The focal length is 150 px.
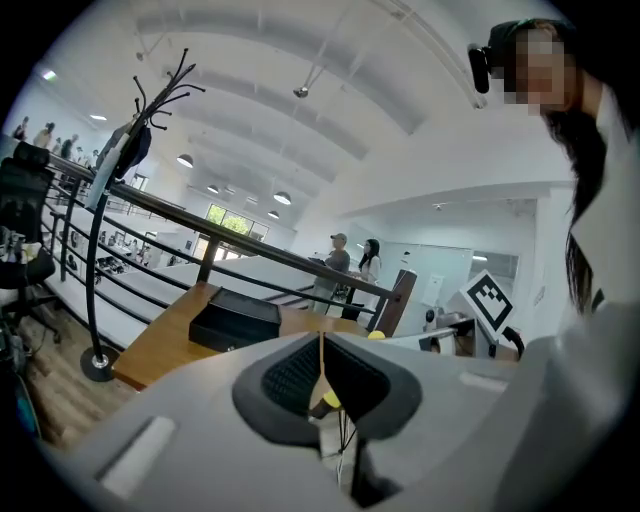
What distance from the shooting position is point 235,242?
0.75 m

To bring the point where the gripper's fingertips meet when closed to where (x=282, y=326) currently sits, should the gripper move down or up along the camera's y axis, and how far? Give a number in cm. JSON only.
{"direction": "down", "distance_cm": 22.9}

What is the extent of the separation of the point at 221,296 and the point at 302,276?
2.01 metres

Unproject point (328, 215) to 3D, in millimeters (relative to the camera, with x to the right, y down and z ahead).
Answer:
(171, -1050, 3636)

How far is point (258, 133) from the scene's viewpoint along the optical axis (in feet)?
10.25

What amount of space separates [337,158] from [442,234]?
304.1cm

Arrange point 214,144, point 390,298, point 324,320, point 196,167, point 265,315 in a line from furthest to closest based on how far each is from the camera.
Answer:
point 196,167 → point 214,144 → point 390,298 → point 324,320 → point 265,315

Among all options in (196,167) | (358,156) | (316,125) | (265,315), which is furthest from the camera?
(196,167)

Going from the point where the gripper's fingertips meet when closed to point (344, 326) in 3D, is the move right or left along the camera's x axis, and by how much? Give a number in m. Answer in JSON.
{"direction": "right", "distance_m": 0.128}

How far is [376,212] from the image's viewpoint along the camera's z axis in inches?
93.75

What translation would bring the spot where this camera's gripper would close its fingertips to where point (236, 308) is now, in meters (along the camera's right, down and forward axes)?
(-0.280, 0.108, 0.324)

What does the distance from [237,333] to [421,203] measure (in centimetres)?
213.0

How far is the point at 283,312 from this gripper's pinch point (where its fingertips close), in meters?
0.68

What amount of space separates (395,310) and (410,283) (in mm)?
311

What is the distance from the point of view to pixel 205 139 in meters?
3.25

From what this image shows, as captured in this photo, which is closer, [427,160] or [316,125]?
[427,160]

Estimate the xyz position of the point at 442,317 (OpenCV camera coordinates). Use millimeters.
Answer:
(144, 71, 145)

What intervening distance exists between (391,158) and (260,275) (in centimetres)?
281.9

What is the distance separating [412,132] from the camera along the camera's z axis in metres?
1.79

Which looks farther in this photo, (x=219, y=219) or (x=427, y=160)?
(x=219, y=219)

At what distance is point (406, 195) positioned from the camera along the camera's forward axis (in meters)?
1.68

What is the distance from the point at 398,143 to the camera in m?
2.04

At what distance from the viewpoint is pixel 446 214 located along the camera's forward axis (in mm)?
2408

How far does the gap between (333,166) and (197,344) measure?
14.424 feet

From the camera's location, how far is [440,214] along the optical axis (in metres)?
2.51

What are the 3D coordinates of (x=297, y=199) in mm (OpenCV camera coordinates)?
(-953, -2325, 5723)

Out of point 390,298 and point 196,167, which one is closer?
point 390,298
